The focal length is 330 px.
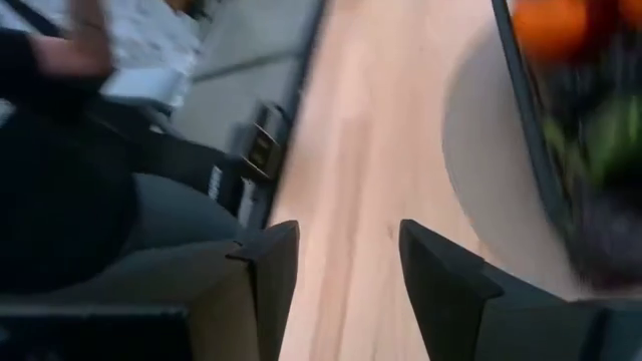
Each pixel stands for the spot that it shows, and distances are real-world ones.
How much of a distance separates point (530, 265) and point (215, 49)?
2.74 meters

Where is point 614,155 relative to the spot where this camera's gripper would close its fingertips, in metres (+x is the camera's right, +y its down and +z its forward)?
(0.144, -0.032, 0.060)

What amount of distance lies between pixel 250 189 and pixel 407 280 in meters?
0.28

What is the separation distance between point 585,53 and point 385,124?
16.7cm

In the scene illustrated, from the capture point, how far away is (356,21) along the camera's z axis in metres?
0.43

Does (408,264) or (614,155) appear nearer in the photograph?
(408,264)

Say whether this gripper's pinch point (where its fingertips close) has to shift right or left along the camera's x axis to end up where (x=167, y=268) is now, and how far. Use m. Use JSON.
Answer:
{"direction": "left", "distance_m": 0.038}

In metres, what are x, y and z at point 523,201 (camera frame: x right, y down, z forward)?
(0.147, 0.014, 0.234)

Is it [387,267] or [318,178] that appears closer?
[387,267]

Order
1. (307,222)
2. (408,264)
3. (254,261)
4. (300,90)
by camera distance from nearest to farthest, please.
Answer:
1. (254,261)
2. (408,264)
3. (307,222)
4. (300,90)

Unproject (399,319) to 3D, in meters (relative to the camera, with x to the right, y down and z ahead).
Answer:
(0.058, 0.100, 0.236)

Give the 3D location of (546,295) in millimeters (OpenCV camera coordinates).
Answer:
(42, 21, 60)

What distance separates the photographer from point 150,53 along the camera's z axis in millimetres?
2308

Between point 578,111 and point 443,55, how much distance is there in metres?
0.18

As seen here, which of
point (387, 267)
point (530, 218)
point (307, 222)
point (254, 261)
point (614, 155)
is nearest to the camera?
point (254, 261)

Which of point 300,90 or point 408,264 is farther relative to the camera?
point 300,90

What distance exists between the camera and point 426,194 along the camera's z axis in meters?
0.27

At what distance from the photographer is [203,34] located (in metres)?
2.77

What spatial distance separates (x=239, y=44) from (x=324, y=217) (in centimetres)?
238.8

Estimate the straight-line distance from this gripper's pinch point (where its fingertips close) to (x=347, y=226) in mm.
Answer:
187

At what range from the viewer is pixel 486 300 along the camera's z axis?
0.06 m

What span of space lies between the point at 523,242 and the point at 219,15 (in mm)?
3191

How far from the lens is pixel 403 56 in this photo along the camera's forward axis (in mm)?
364

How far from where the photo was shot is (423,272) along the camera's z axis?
0.09 metres

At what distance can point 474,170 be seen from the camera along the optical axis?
261mm

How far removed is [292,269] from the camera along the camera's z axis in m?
0.09

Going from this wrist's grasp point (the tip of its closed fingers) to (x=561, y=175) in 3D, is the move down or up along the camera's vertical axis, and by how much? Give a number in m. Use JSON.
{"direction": "up", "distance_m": 0.022}
